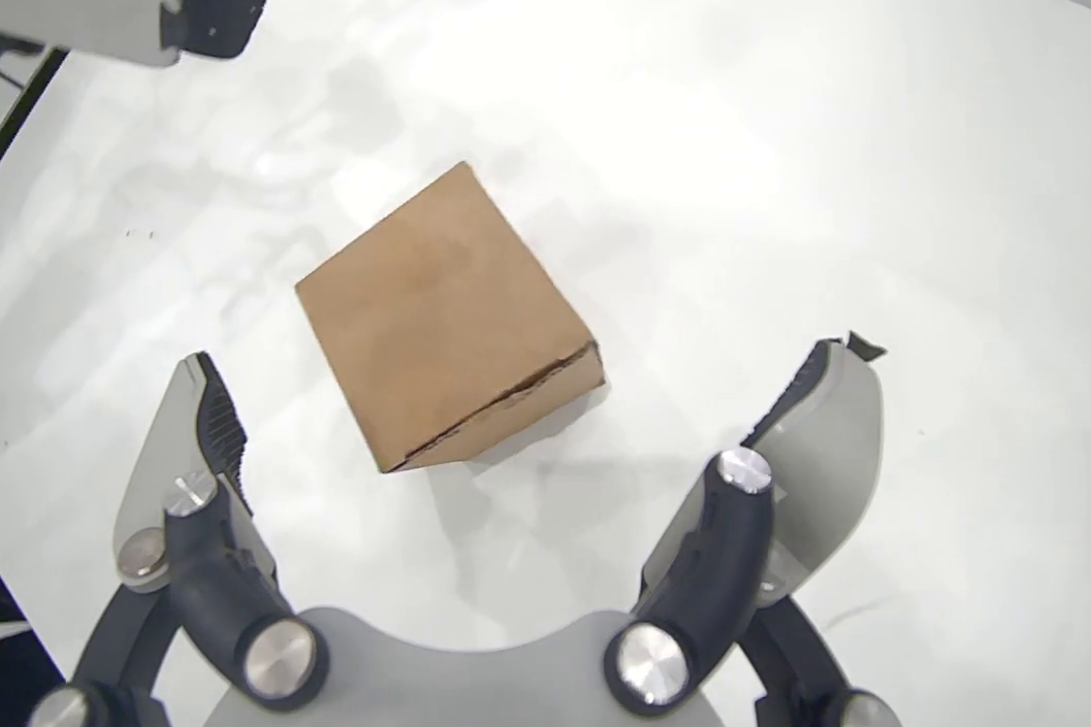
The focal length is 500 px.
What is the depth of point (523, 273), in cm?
16.8
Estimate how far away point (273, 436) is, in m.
0.27
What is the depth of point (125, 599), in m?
0.07
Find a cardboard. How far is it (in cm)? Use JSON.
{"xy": [450, 340], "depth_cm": 17.1}
